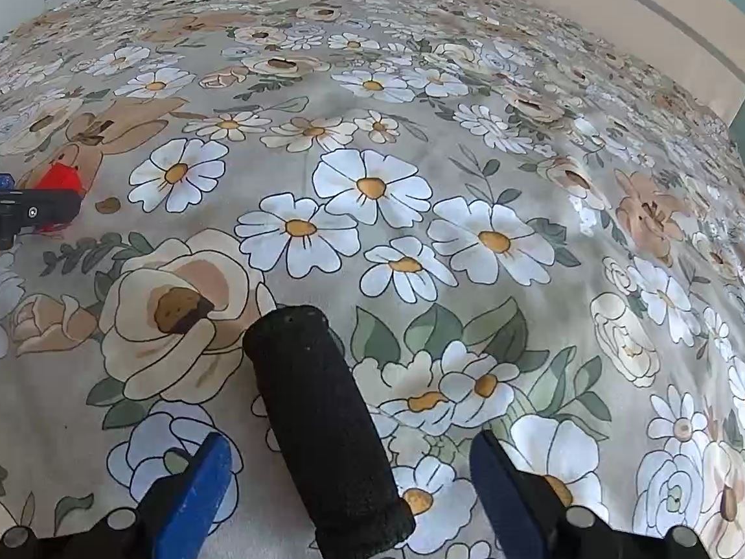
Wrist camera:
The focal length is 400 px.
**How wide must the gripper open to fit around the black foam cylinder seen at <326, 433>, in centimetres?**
approx. 3.1 centimetres

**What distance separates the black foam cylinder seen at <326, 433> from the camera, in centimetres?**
approx. 11.7 centimetres

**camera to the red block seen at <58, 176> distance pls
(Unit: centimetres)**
approx. 18.7 centimetres

